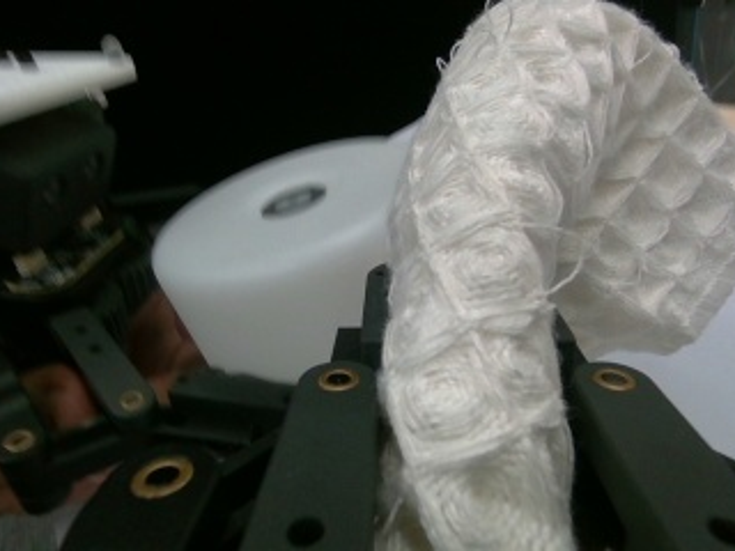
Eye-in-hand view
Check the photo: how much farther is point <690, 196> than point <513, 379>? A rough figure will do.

by 4 cm

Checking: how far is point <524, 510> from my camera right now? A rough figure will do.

Roughly 6 cm from the viewpoint.

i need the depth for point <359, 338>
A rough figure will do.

Around 9 cm.

